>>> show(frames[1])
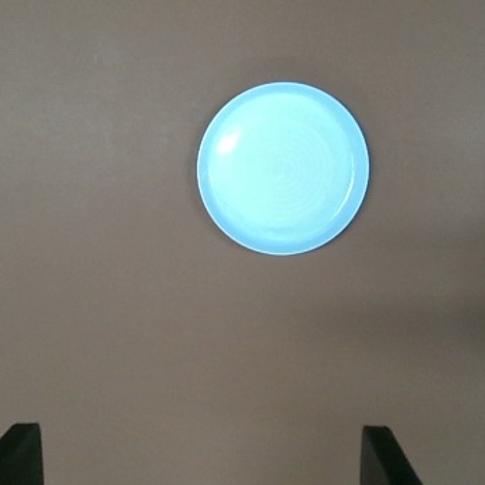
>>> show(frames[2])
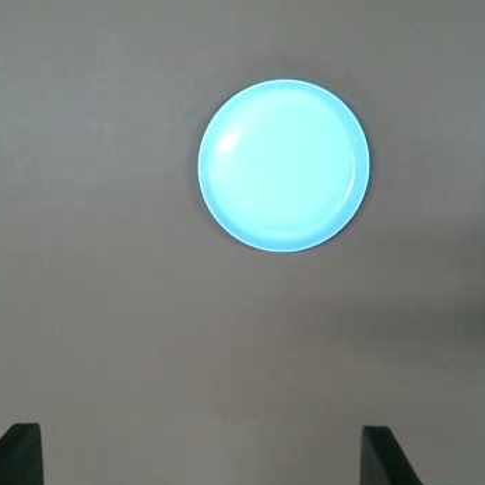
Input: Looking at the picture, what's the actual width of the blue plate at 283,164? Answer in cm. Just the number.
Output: 18.7
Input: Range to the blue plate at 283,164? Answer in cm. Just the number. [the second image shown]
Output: 60.0
